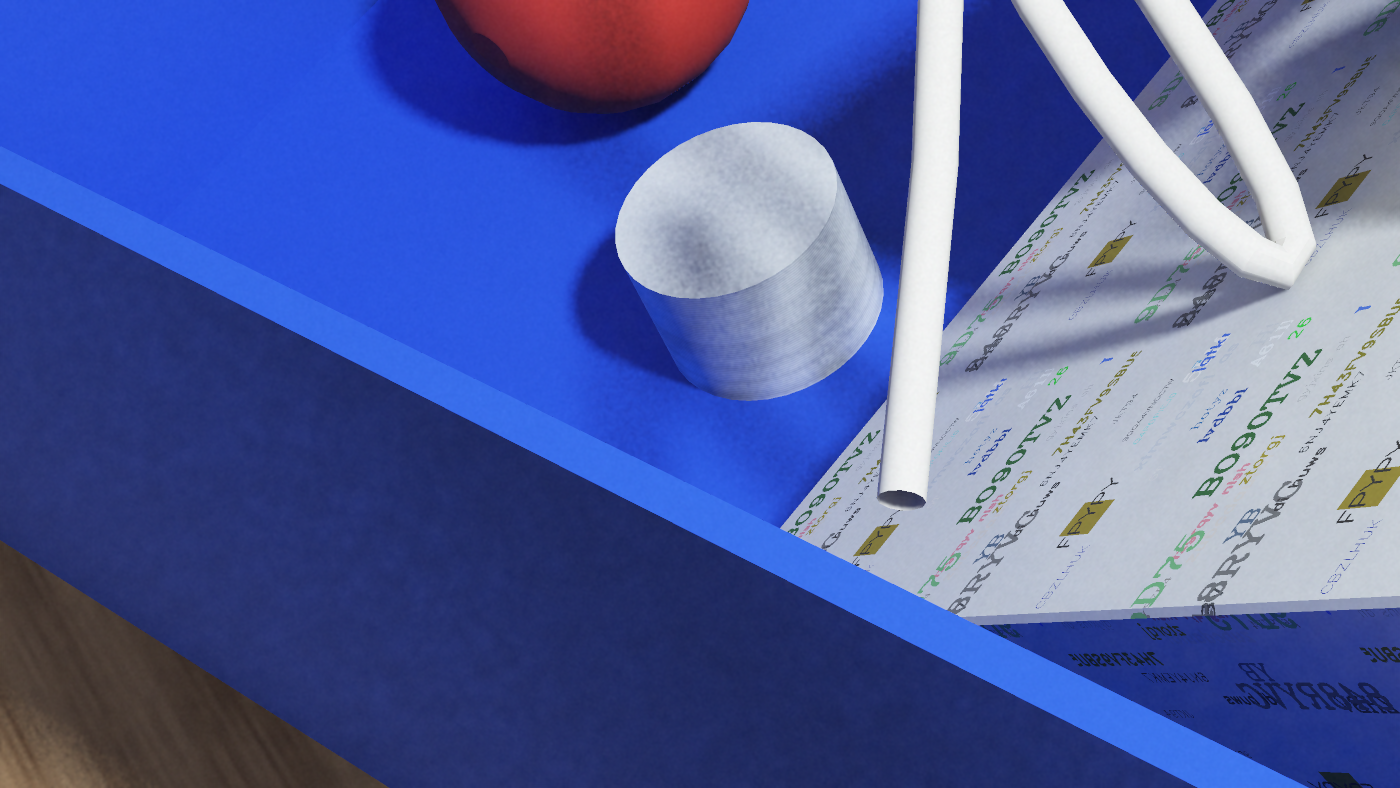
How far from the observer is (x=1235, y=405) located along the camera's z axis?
0.346 m

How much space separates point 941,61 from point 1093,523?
0.202 feet

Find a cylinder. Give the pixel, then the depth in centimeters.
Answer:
[750, 260], 50.5 centimeters

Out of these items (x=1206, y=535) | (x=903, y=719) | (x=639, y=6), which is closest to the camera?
(x=903, y=719)

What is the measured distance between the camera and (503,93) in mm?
602

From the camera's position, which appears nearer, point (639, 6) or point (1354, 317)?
point (1354, 317)

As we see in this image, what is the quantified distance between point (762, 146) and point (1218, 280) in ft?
0.503

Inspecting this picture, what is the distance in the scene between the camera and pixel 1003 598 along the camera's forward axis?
1.165 ft

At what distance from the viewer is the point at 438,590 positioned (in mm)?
371

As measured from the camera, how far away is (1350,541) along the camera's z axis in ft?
0.970

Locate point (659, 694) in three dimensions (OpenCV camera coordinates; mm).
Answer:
(-5, 35, 339)

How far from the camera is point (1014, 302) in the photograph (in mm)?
444

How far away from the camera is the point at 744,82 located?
1.900 ft

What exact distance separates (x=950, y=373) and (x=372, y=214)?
7.35 inches

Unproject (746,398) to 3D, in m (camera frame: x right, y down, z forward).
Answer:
(0.008, 0.001, 0.524)

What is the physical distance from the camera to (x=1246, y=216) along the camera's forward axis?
15.51 inches

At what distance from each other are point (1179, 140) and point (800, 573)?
0.609 feet

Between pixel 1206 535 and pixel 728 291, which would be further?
pixel 728 291
